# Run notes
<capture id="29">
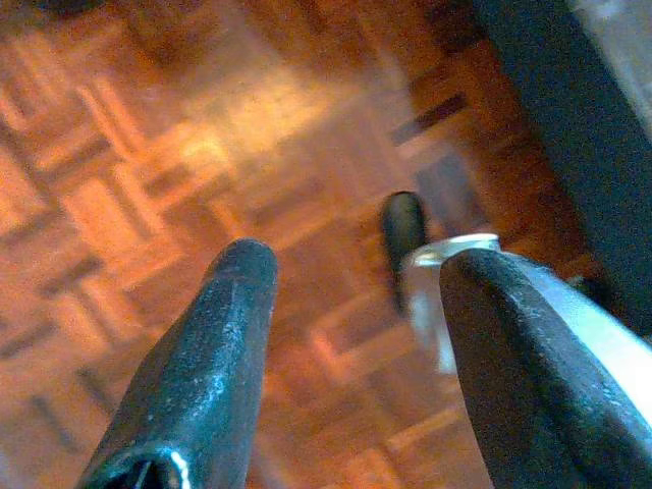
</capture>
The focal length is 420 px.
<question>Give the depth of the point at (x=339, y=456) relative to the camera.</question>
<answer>0.708 m.</answer>
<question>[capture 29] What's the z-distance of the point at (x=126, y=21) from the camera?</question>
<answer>0.614 m.</answer>
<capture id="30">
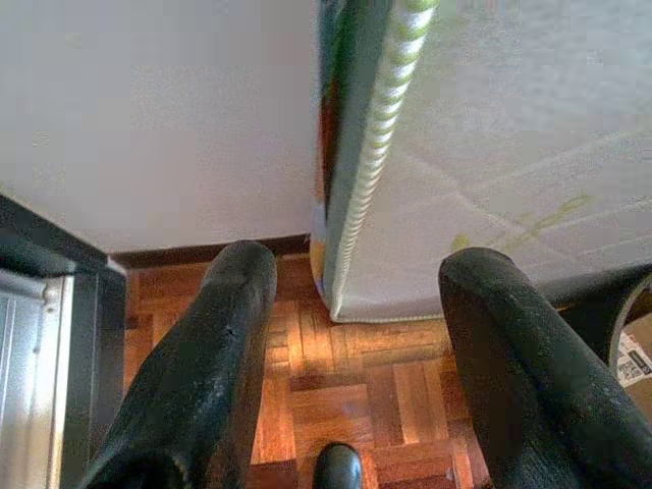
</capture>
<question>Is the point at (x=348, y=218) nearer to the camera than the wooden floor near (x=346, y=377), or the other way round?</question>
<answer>The point at (x=348, y=218).</answer>
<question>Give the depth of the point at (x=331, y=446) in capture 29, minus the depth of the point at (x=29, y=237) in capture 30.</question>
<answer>0.226 m.</answer>
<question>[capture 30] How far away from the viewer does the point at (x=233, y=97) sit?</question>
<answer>0.304 m.</answer>
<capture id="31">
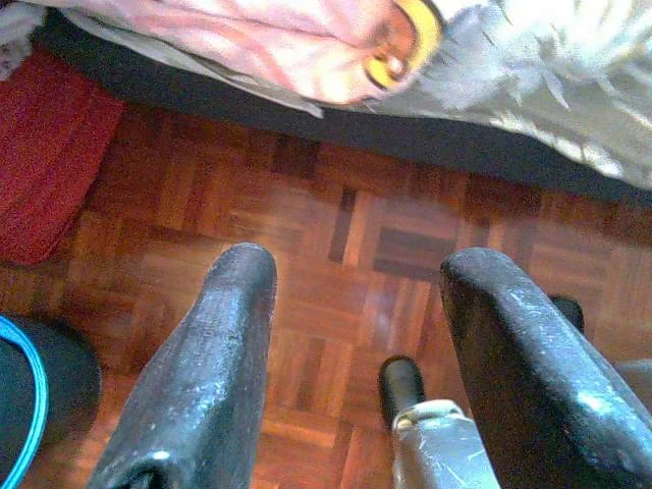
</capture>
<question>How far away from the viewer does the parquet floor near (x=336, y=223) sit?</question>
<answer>0.688 m.</answer>
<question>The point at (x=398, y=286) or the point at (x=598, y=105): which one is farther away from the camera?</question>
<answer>The point at (x=398, y=286).</answer>
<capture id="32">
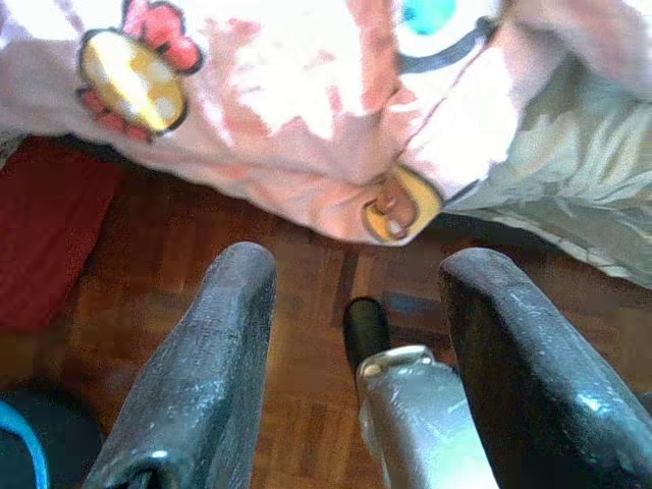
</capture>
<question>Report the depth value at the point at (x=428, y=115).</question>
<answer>0.222 m.</answer>
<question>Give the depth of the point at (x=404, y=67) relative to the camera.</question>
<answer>0.218 m.</answer>
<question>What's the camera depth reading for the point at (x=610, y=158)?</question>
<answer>0.265 m.</answer>
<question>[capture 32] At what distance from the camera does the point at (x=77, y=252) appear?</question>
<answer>0.644 m.</answer>
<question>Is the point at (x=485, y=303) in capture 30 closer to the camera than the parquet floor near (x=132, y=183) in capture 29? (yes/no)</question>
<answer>Yes.</answer>
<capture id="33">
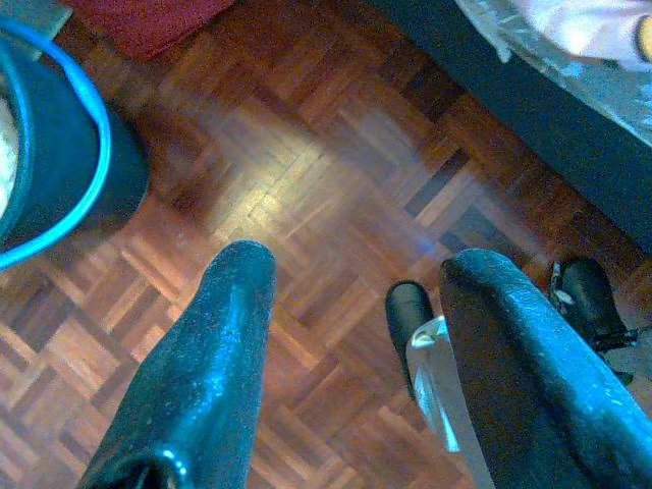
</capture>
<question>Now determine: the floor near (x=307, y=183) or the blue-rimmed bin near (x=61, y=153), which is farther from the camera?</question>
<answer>The floor.</answer>
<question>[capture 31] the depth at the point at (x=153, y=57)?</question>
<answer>0.414 m.</answer>
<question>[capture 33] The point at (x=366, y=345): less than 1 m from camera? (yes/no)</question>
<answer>Yes.</answer>
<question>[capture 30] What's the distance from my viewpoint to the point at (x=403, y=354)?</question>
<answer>0.698 m.</answer>
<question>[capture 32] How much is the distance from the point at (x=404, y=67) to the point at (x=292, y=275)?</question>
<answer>0.492 m.</answer>
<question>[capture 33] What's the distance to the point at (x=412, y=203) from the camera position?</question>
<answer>0.634 m.</answer>
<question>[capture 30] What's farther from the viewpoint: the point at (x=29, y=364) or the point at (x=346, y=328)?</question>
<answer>The point at (x=346, y=328).</answer>
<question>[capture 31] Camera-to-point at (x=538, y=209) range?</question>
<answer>0.672 m.</answer>
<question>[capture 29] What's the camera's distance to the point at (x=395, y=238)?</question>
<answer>0.643 m.</answer>
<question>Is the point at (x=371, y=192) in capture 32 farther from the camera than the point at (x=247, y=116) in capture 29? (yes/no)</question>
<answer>No.</answer>
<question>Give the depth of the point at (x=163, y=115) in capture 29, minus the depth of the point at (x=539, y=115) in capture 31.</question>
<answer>0.234 m.</answer>
